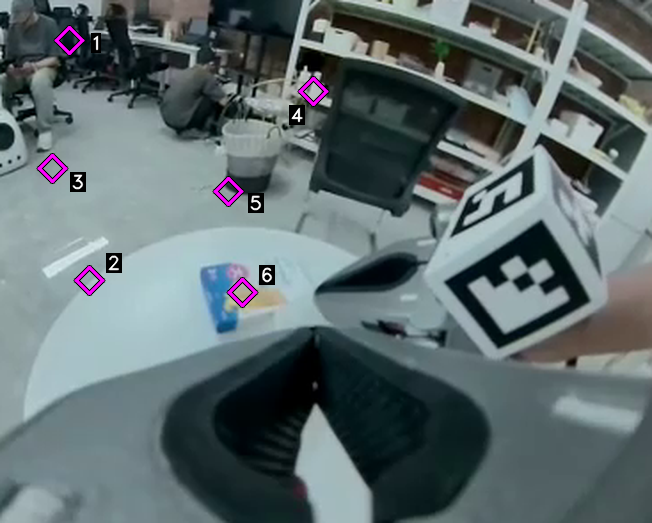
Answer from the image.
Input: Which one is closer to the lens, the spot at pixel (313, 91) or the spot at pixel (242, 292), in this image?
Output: the spot at pixel (242, 292)
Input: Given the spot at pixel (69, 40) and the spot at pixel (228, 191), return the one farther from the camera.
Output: the spot at pixel (69, 40)
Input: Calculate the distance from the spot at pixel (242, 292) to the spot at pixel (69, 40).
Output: 4.697 m
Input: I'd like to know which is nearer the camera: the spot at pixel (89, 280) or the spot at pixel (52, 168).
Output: the spot at pixel (89, 280)
